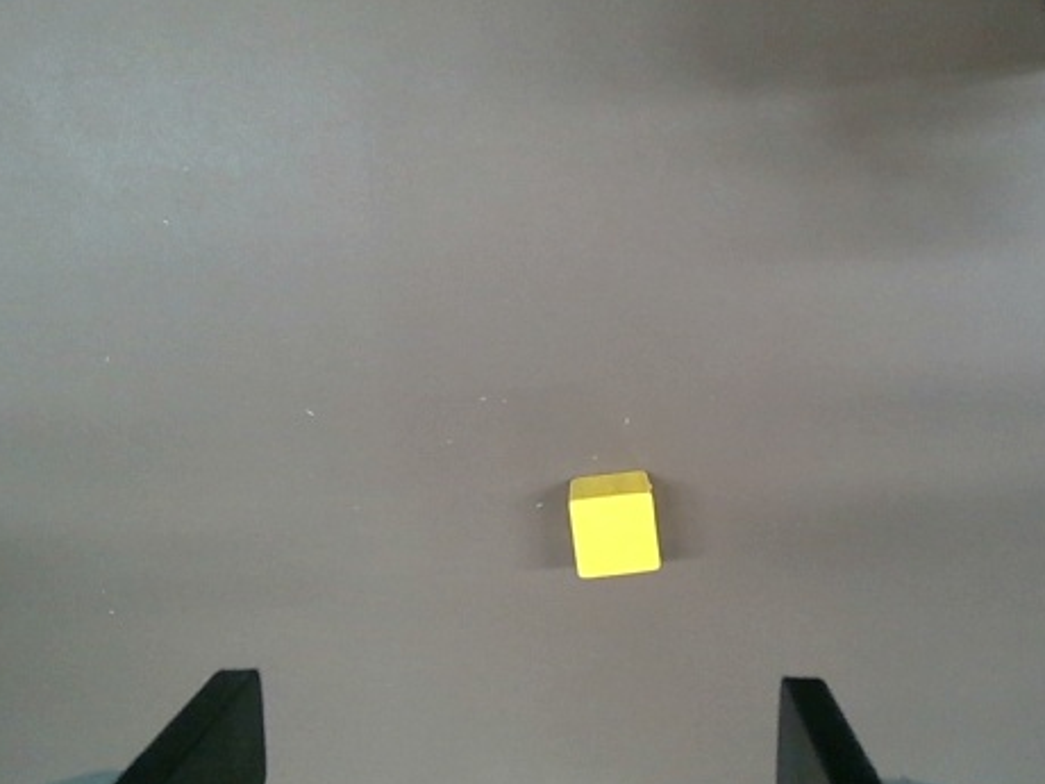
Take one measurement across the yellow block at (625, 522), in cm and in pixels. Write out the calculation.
Actual size ≈ 4.8 cm
Opposite edges: (574, 529), (655, 519)
Size in pixels = √((655 − 574)² + (529 − 519)²) = 82 px
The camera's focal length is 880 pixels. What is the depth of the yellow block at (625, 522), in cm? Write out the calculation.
Distance = focal length × actual size / size in pixels = 880 × 4.8 / 82 = 51.5 cm
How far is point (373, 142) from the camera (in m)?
0.527
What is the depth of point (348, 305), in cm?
54.5
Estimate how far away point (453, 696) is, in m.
0.593
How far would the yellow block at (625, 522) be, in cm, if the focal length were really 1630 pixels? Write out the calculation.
Distance = focal length × actual size / size in pixels = 1630 × 4.8 / 82 = 95.4 cm
